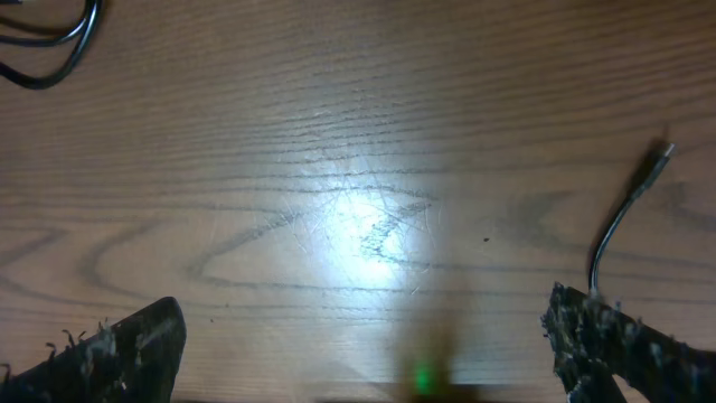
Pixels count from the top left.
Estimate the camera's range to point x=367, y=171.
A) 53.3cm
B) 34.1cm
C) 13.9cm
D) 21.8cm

D

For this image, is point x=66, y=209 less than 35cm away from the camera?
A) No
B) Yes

B

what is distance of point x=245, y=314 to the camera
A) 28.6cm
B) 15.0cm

A

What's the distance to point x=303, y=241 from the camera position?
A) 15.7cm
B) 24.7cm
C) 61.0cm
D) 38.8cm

B

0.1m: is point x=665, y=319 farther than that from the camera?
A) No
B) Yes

B

